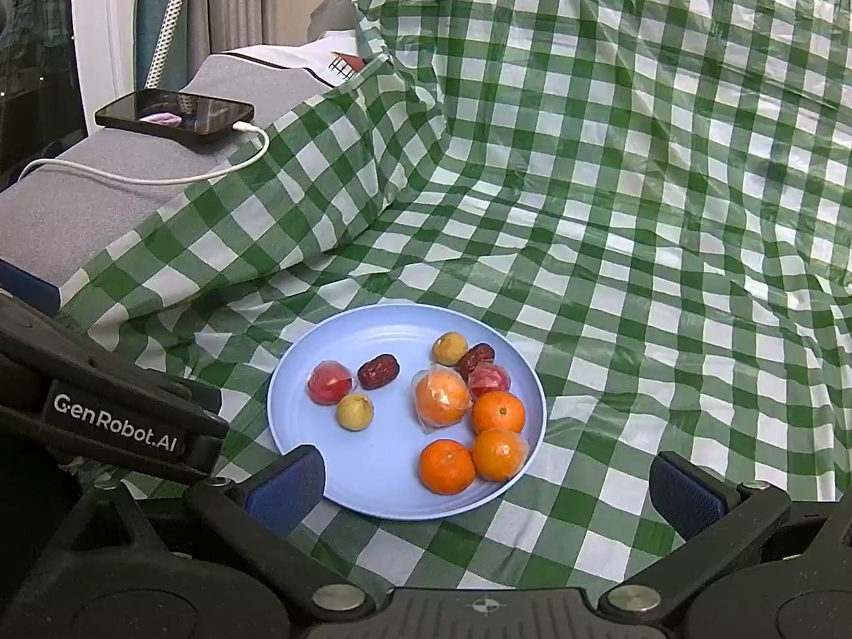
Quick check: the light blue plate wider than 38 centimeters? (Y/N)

N

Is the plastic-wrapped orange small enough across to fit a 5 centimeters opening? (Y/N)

Y

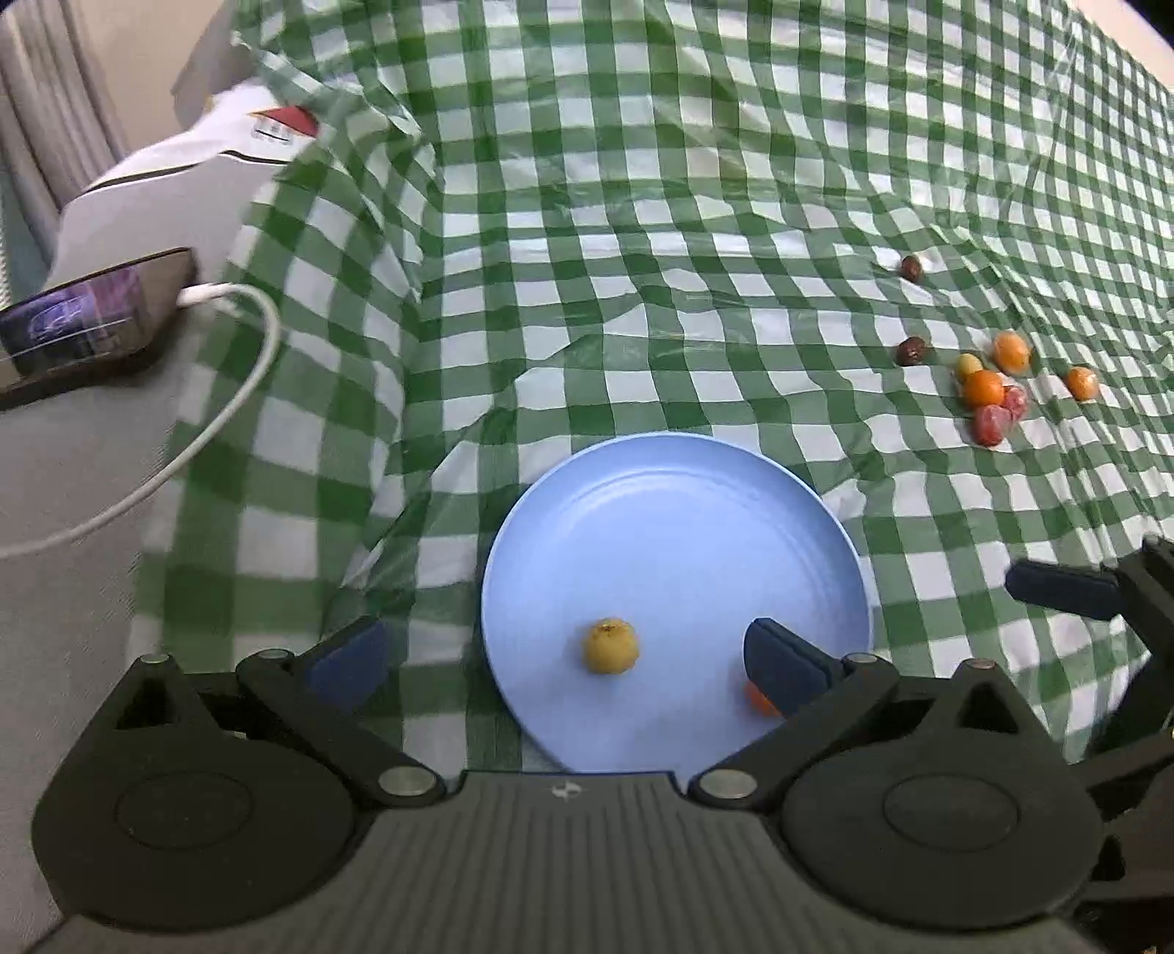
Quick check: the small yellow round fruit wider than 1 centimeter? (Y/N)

Y

